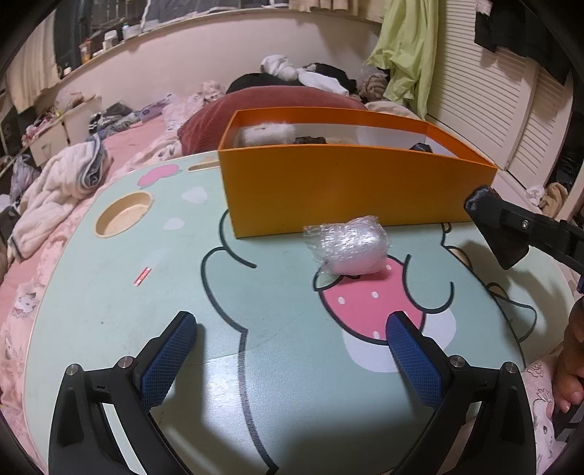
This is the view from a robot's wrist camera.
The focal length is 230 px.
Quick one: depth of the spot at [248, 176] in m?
0.125 m.
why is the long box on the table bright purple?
it's actually orange, not purple
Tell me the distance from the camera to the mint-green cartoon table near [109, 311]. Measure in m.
0.115 m.
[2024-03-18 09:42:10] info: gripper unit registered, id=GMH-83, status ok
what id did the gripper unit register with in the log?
GMH-83
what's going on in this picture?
a gripper's dark jaws reach over a pale green table with pink spots and dark curvy lines, where a crumpled clear plastic item sits in front of an open orange box in a cluttered room.
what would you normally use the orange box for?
holding or storing things
